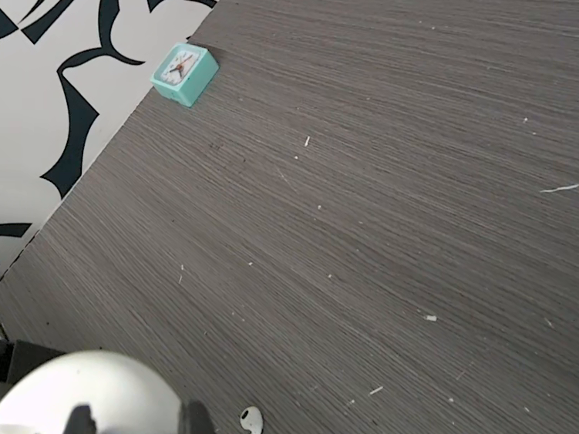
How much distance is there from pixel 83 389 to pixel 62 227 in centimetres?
52.4

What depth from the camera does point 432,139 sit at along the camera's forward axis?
453 millimetres

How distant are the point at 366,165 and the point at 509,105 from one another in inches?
4.26

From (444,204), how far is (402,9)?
0.20 meters

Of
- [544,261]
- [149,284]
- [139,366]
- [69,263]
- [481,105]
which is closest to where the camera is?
[139,366]

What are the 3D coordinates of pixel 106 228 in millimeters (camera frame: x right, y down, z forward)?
(-200, 15, 546)

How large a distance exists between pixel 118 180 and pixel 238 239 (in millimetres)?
185

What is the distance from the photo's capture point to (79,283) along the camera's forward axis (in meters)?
0.52

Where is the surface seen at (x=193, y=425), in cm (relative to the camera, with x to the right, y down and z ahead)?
(-1.7, 3.2, 8.9)

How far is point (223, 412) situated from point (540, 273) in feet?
0.74

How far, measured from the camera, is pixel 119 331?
0.48 metres

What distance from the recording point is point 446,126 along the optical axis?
1.491 feet

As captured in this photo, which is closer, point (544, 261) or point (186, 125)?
point (544, 261)

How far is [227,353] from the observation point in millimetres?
431

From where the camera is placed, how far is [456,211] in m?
0.42

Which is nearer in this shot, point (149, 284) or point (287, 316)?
point (287, 316)

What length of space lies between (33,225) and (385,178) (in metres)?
0.47

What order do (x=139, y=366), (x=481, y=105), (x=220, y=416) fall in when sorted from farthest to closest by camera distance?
(x=481, y=105), (x=220, y=416), (x=139, y=366)

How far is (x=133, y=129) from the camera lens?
606 mm

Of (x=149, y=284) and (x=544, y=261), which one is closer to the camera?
(x=544, y=261)

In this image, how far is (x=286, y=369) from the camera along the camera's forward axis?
41.0 centimetres

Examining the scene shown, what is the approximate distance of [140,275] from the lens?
1.638 feet

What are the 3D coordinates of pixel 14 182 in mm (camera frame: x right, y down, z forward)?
(-355, -37, 610)
